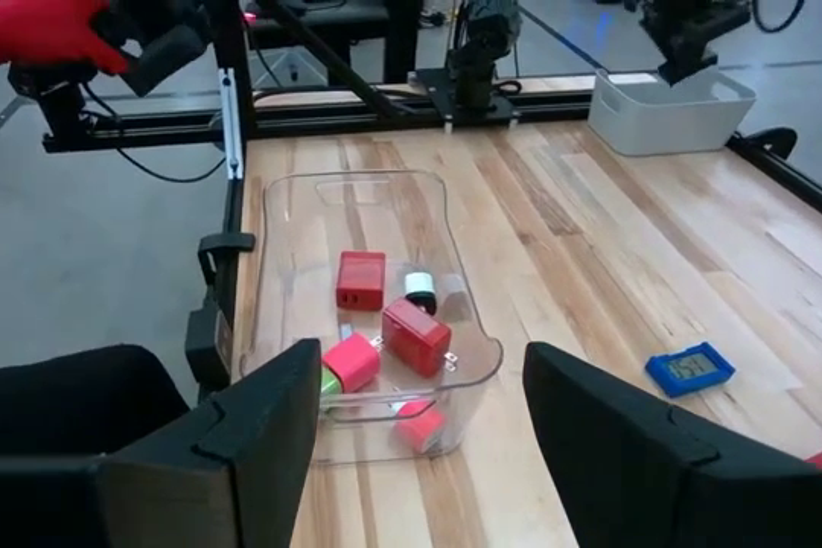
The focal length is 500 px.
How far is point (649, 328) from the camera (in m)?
0.475
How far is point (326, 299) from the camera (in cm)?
50.0
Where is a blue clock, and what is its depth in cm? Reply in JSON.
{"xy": [693, 370], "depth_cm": 41.9}
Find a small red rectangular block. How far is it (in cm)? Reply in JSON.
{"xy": [416, 335], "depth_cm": 40.6}
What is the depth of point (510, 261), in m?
0.546
